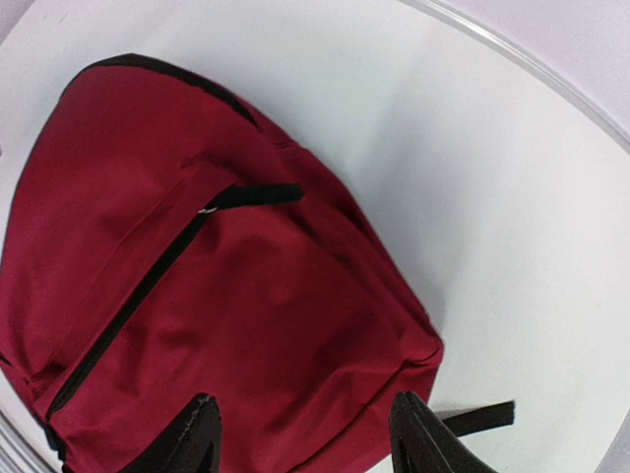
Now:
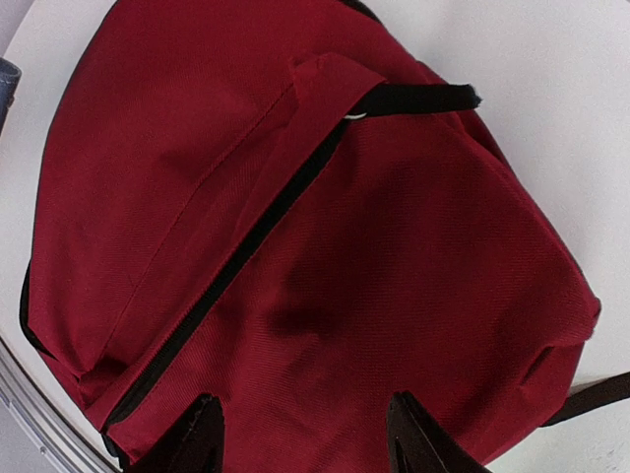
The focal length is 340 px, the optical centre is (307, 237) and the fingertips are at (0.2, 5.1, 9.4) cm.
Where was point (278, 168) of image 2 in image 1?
[163, 240]
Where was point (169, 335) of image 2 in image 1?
[96, 345]
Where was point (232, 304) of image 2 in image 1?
[138, 325]
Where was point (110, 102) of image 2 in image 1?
[63, 171]
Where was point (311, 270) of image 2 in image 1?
[189, 307]
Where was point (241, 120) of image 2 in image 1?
[152, 198]
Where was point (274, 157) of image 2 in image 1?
[162, 232]
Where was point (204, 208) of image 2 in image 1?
[124, 258]
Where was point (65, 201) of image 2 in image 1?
[27, 242]
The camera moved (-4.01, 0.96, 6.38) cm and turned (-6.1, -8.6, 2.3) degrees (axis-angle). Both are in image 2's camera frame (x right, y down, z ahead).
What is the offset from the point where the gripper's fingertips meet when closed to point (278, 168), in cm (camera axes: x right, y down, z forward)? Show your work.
In image 1: (163, 240)
Lens distortion: too large to triangulate
Depth by eye ≈ 11.3 cm
Right of the camera = (x − centre x) × depth / focal length = (278 − 307) × 11.3 / 340 = -1.0 cm
Down from the camera = (y − centre y) × depth / focal length = (168 − 237) × 11.3 / 340 = -2.3 cm
Offset = (right, down, depth) − fingertips = (-1.0, -2.3, 11.3) − (0.2, 5.1, 9.4) = (-1.2, -7.4, 1.9) cm
If I closed now, would that point be between the fingertips? no
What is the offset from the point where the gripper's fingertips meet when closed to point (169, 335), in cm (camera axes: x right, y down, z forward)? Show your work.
In image 1: (96, 345)
Lens distortion: too large to triangulate
Depth by eye ≈ 13.6 cm
Right of the camera ≈ -6.0 cm
Down from the camera ≈ 4.3 cm
Offset = (right, down, depth) − fingertips = (-6.0, 4.3, 13.6) − (0.2, 5.1, 9.4) = (-6.2, -0.8, 4.2) cm
If I closed now, would that point be between the fingertips? no
